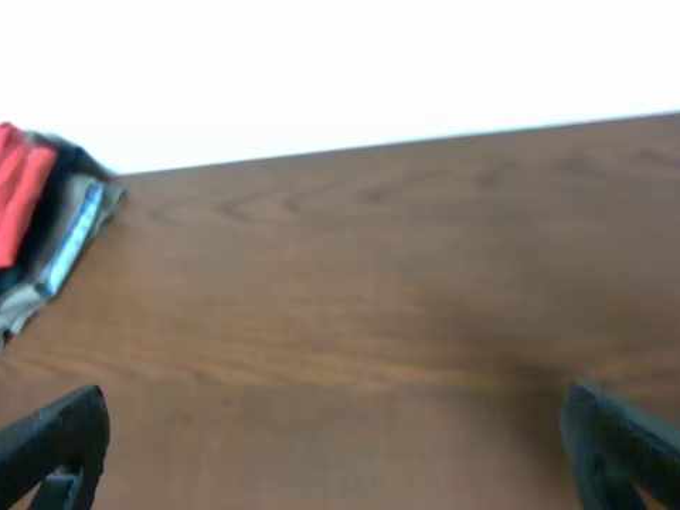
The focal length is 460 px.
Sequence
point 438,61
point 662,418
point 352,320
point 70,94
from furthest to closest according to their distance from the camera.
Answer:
point 70,94 > point 438,61 > point 352,320 > point 662,418

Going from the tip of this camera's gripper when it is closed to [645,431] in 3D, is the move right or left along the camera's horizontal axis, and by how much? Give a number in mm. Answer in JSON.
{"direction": "right", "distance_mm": 51}

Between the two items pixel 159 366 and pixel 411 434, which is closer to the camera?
pixel 411 434

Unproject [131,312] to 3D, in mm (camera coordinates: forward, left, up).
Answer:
(525, 242, -66)

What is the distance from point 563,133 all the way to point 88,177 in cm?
65.0

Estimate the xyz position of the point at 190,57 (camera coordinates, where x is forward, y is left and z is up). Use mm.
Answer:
(553, 182, 241)

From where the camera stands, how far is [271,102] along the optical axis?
0.583m

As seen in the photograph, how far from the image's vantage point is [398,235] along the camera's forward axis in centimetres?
50.4

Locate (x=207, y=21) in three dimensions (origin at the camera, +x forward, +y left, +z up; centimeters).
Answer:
(51.6, 15.1, 26.5)

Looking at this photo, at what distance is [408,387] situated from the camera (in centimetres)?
39.0

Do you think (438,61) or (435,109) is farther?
(435,109)

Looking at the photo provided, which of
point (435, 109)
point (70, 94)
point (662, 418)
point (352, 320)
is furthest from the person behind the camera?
point (70, 94)

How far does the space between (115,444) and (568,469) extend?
1.249 ft

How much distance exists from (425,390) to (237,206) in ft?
1.155

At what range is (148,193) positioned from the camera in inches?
26.79

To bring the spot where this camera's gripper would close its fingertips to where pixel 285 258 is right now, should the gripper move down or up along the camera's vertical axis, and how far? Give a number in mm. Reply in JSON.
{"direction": "up", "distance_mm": 30}

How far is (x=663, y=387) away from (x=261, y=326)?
345mm

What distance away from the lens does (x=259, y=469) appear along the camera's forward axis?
373 mm

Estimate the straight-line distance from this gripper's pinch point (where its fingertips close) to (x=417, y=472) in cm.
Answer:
28.7

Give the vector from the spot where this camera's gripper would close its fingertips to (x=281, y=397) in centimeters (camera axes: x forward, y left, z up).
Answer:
(31.6, 5.1, -9.3)

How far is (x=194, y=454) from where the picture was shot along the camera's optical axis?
0.395 m

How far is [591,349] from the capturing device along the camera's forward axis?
0.375 metres

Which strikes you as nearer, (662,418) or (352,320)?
(662,418)

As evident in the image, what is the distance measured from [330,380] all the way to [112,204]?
0.450 m

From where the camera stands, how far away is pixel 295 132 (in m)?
0.611

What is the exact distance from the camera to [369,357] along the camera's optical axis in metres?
0.416

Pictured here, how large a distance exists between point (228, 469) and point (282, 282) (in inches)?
7.64
